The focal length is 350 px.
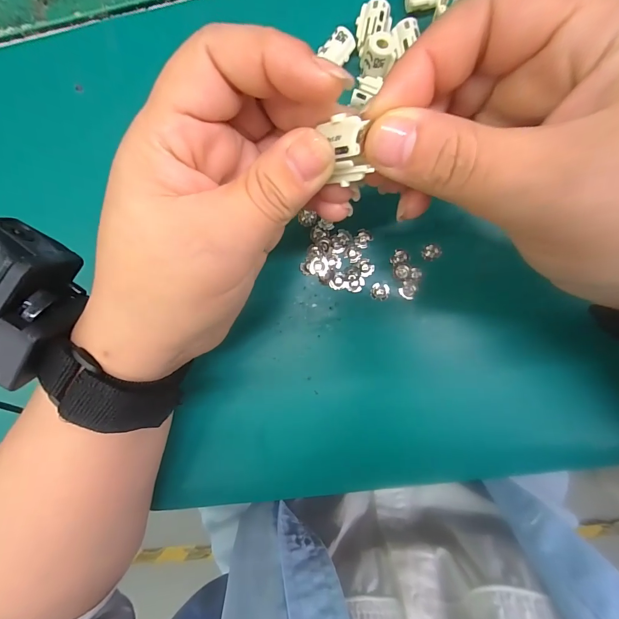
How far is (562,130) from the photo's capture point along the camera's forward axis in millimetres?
92

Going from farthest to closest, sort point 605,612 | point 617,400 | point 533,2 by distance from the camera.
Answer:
point 617,400 > point 605,612 > point 533,2

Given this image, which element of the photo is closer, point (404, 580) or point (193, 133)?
point (193, 133)

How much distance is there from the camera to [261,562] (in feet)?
0.665

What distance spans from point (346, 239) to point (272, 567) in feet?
0.653

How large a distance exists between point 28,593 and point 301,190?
21.6 centimetres

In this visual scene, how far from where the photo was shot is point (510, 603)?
0.159 m

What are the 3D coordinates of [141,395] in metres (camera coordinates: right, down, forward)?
(-0.071, 0.036, 0.143)

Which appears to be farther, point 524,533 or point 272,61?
point 524,533

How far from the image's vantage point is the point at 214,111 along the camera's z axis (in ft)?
0.369

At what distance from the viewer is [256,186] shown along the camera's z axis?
0.380ft

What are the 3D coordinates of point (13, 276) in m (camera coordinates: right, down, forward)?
(-0.103, -0.011, 0.120)

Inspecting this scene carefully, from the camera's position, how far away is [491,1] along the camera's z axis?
9.4cm

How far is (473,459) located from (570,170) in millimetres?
225

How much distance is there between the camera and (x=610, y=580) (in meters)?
0.156

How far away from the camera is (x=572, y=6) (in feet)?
0.284

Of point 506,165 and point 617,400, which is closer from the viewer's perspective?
point 506,165

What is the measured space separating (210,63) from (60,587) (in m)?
0.231

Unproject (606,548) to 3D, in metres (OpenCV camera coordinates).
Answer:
(0.770, 0.623, 0.864)

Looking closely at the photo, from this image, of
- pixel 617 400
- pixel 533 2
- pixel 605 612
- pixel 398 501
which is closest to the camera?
pixel 533 2

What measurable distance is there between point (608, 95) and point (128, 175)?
13.4 cm

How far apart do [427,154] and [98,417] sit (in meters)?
0.148

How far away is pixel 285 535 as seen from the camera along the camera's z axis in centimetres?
21.9
